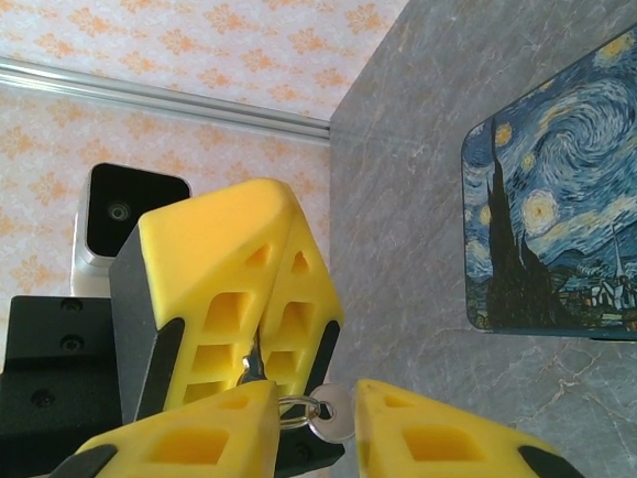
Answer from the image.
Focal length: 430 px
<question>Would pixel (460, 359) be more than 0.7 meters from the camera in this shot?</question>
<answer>no</answer>
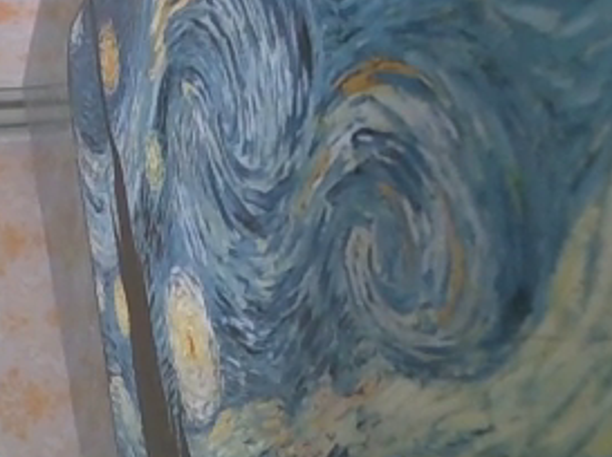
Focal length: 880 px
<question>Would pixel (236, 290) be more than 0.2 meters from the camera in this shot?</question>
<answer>no</answer>
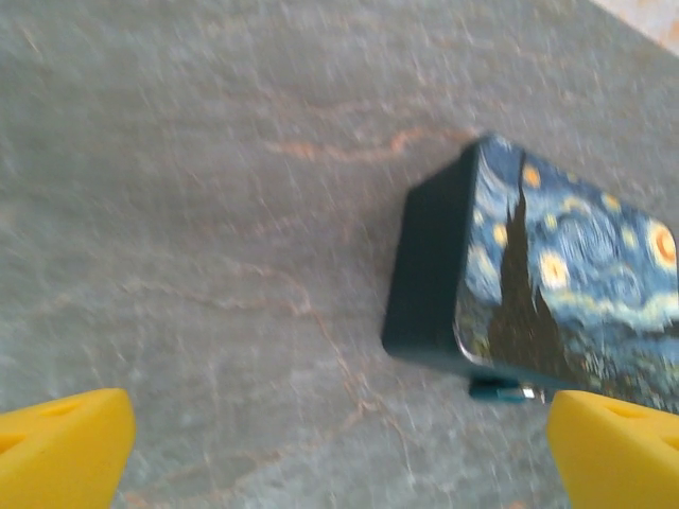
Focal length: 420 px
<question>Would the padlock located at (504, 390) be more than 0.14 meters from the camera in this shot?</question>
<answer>yes</answer>
